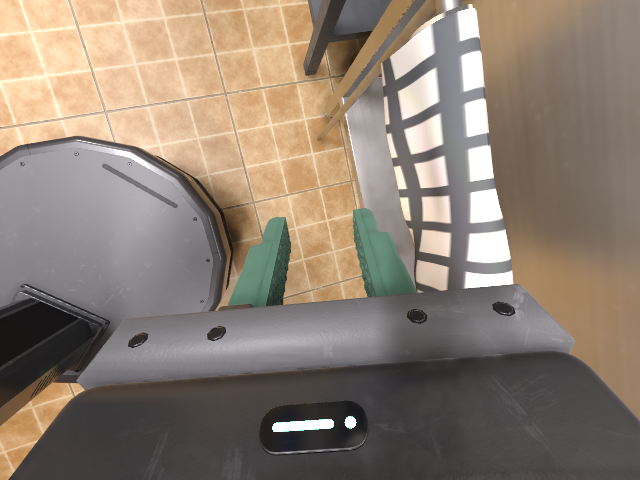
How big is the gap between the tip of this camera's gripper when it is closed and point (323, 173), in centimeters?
80.7

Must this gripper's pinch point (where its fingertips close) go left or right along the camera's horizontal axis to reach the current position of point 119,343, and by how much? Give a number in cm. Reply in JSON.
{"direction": "left", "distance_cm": 5.2}

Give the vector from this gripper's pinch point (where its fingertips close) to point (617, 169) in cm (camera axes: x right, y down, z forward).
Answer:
(21.3, -4.4, 3.9)

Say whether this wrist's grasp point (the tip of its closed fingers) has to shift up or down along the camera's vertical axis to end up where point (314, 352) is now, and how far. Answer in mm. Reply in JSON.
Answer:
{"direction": "down", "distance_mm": 32}

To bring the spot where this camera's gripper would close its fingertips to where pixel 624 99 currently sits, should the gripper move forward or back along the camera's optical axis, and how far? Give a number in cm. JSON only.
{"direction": "forward", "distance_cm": 2.6}

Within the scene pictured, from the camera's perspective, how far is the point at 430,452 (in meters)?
0.04

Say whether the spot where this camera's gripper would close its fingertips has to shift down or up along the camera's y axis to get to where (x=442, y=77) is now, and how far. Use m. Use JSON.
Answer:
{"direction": "up", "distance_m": 0.110}

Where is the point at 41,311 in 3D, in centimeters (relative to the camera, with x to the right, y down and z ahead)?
(-55.3, 14.2, 56.0)

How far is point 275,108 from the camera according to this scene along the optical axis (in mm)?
888

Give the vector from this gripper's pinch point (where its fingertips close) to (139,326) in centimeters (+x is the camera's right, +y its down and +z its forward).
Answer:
(-5.0, 3.1, -8.7)

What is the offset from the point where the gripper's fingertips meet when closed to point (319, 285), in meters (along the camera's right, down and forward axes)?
(-0.002, 0.165, 0.820)

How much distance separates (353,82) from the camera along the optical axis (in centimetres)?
64.1

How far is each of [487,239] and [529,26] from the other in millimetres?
185

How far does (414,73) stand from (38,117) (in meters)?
1.02

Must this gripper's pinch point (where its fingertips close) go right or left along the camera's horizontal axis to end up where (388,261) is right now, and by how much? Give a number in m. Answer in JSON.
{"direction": "right", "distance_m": 0.026}

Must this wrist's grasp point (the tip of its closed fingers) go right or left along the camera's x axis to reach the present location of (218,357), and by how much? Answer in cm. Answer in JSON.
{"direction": "left", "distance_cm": 2.4}

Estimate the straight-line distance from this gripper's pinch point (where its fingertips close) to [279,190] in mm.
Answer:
783

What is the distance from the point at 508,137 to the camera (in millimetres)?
280

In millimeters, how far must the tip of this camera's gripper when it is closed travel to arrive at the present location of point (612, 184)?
221

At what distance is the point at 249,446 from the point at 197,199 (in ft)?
2.18
